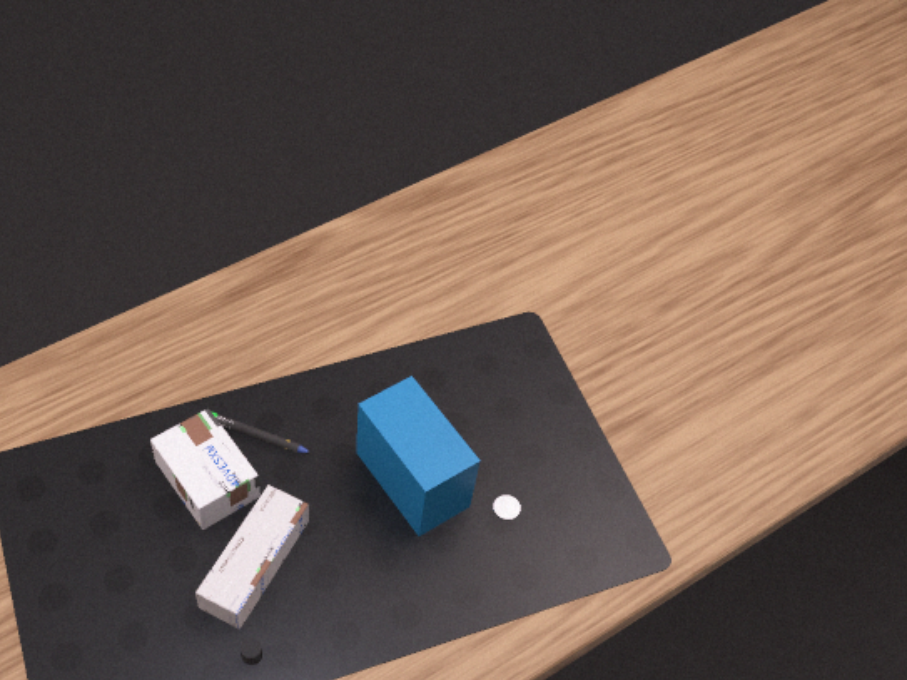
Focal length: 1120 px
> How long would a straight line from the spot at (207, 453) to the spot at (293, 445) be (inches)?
3 inches
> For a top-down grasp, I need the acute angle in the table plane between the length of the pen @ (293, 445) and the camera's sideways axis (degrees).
20°
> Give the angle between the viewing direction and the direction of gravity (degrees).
37°
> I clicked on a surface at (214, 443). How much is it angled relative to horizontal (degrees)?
0°
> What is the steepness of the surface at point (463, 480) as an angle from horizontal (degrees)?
89°
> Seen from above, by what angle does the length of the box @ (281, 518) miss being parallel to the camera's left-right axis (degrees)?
64°
